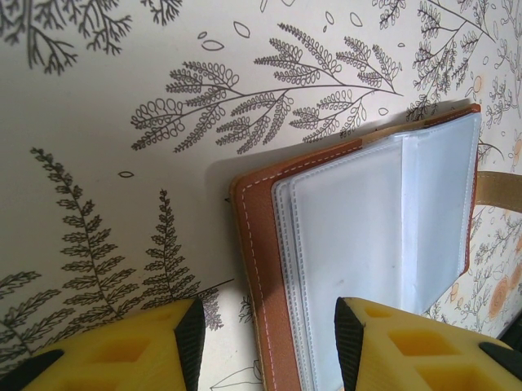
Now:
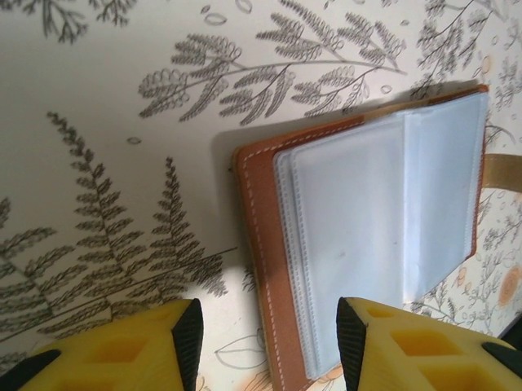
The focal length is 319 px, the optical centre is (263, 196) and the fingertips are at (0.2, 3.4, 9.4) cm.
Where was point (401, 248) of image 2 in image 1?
[399, 271]
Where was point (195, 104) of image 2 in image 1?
[190, 134]
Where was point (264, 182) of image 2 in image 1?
[263, 212]
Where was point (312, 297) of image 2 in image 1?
[311, 327]
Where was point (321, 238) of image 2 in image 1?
[320, 266]
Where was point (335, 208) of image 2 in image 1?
[334, 235]
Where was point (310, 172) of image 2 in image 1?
[309, 200]
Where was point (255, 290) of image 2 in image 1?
[251, 322]
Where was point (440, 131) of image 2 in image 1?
[436, 153]
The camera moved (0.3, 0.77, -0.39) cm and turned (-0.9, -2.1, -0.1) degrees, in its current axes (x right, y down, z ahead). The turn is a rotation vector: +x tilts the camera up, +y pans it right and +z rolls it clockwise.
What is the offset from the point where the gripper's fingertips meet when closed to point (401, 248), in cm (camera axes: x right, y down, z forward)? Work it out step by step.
Match in image 1: (399, 271)
Lens distortion: small
Corrected for the turn = (399, 271) rotated by (0.9, 2.1, 0.1) degrees = (412, 267)
Shift in y = 267 - 248 = 19 px
Pixels from centre = 267 - 196 = 71 px
Depth = (focal length × move down - pixels from centre × move ahead) / shift = (319 × 0.77 - 71 × (-0.39)) / 19 = (245.63 - (-27.69)) / 19 = 273.32 / 19 = 14.4 cm
Right of the camera = (x - centre x) × depth / focal length = (401 - 263) × 14.4 / 319 = 6.2 cm
Down from the camera = (y - centre y) × depth / focal length = (248 - 196) × 14.4 / 319 = 2.3 cm
From the fingertips = (right, down, depth) - fingertips = (6.2, 2.3, 14.4) - (0.2, 3.4, 9.4) = (6.0, -1.1, 5.0) cm
Would closing now pinch that exact spot? no
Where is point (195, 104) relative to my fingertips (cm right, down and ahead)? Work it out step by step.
Match in image 1: (190, 134)
Lens distortion: small
Corrected for the turn = (190, 134) rotated by (0.9, 2.1, 0.1) degrees = (202, 129)
Shift in y = 129 - 104 = 25 px
Pixels from centre = 129 - 196 = -67 px
Depth = (focal length × move down - pixels from centre × move ahead) / shift = (319 × 0.77 - (-67) × (-0.39)) / 25 = (245.63 - 26.13) / 25 = 219.5 / 25 = 8.8 cm
Right of the camera = (x - centre x) × depth / focal length = (195 - 263) × 8.8 / 319 = -1.9 cm
Down from the camera = (y - centre y) × depth / focal length = (104 - 196) × 8.8 / 319 = -2.5 cm
From the fingertips = (right, down, depth) - fingertips = (-1.9, -2.5, 8.8) - (0.2, 3.4, 9.4) = (-2.1, -5.9, -0.6) cm
Would closing now pinch that exact spot? no
